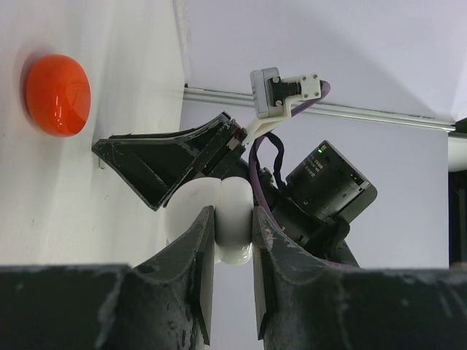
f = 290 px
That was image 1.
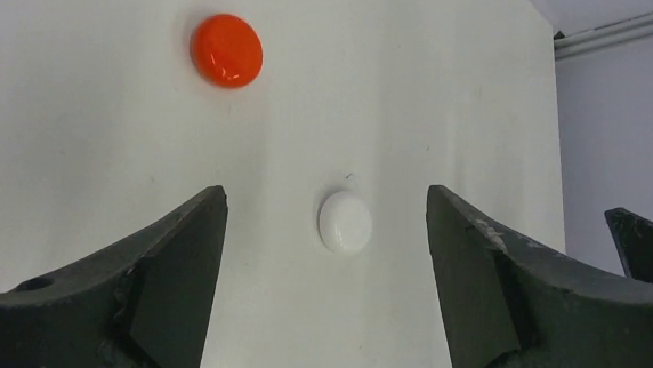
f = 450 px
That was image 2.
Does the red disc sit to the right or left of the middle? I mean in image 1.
left
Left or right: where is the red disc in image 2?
left
